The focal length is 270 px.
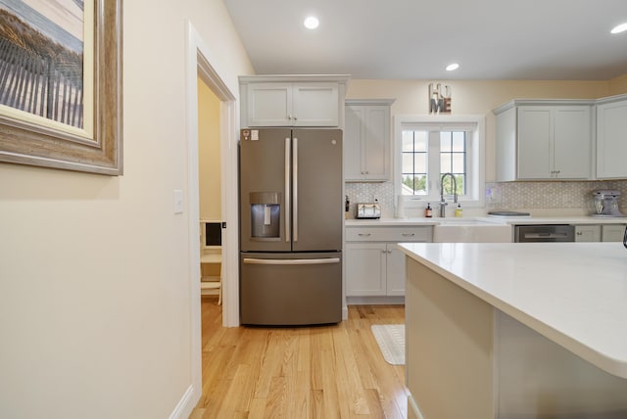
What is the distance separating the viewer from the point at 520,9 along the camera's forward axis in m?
2.23

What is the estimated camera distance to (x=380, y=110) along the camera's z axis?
3.26 metres

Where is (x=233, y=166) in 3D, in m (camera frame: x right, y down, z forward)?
(-0.73, -0.39, 2.49)

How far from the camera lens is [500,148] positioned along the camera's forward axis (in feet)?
11.4

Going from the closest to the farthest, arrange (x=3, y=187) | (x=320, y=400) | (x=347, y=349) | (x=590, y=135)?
(x=3, y=187)
(x=320, y=400)
(x=347, y=349)
(x=590, y=135)

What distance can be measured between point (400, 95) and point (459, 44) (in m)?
0.91

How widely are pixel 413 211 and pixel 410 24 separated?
2.09 metres

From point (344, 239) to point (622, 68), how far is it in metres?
3.92

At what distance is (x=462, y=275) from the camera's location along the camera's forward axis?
84cm

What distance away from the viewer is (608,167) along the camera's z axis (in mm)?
3135

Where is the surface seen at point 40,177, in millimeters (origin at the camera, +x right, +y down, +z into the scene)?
(-678, -79, 680)

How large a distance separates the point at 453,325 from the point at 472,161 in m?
3.29

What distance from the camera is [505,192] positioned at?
355 centimetres

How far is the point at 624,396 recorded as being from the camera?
0.79 m

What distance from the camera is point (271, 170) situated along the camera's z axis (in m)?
2.47

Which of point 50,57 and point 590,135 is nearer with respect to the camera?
point 50,57

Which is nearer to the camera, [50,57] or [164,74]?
[50,57]

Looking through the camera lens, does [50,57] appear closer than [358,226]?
Yes

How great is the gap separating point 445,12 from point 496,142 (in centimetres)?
197

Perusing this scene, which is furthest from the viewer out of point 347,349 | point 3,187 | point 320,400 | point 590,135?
point 590,135

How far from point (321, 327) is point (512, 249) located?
5.86 ft

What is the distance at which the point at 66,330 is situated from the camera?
755mm

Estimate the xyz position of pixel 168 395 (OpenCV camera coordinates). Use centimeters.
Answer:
(-69, 89, 130)
